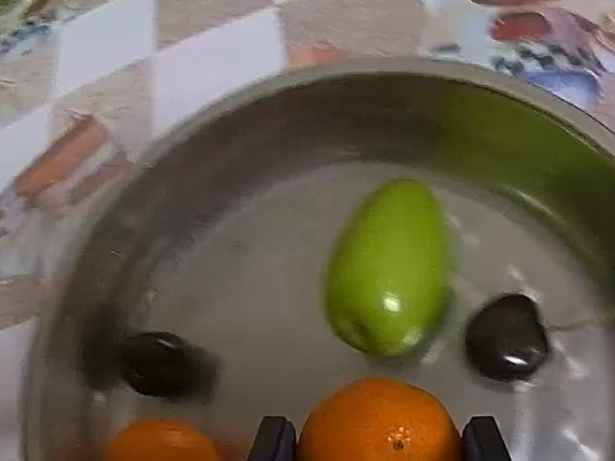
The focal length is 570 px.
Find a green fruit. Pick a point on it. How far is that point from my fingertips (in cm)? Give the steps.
Where the fingertips would meet: at (377, 445), depth ≈ 12.9 cm
Green fruit: at (387, 266), depth ≈ 16.4 cm
Ahead = object depth - fingertip depth = 16.4 - 12.9 = 3.5 cm
Right of the fingertips ≈ 0.3 cm
Down from the fingertips ≈ -4.3 cm
Total distance = sqrt(ahead^2 + right^2 + down^2) = sqrt(3.5^2 + 0.3^2 + (-4.3)^2) = 5.6 cm
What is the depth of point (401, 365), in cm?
19.0
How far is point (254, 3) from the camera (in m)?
0.257
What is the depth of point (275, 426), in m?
0.116
